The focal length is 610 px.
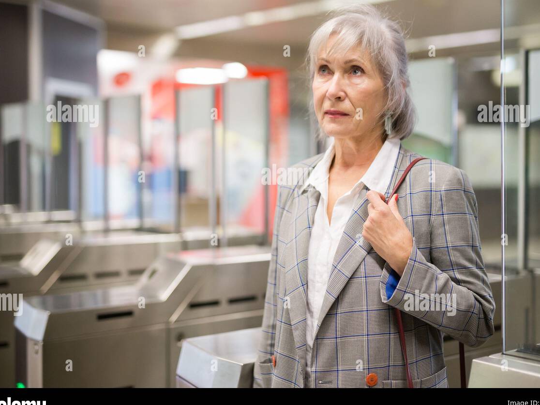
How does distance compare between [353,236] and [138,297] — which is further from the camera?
[138,297]

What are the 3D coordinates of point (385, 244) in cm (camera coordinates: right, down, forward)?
(24, 8, 123)

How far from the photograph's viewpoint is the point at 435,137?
10.6 ft

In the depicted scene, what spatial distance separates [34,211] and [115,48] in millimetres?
3689

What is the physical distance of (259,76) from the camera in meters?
9.09

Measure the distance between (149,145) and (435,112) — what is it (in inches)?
274

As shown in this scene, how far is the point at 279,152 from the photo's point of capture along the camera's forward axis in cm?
405

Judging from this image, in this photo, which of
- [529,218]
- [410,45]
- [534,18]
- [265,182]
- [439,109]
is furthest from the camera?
[410,45]

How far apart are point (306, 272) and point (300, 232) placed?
10cm

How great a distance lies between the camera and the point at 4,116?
5406 mm

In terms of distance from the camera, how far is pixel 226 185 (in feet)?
13.2

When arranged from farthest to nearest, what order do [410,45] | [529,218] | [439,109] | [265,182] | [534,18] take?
[410,45] > [265,182] > [439,109] > [529,218] > [534,18]

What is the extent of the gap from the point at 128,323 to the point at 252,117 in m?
1.70

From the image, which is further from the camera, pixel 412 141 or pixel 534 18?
pixel 412 141

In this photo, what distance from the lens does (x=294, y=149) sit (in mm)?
4003

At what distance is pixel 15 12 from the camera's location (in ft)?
19.9

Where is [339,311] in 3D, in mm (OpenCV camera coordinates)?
(150, 234, 1300)

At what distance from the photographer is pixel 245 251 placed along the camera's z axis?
3515 mm

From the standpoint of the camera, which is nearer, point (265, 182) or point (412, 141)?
point (412, 141)

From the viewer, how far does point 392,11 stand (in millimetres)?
6518

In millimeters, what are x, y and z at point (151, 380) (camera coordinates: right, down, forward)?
(-568, 856, 2934)

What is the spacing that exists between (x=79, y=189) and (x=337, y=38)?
12.2ft

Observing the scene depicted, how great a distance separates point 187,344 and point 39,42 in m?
5.15
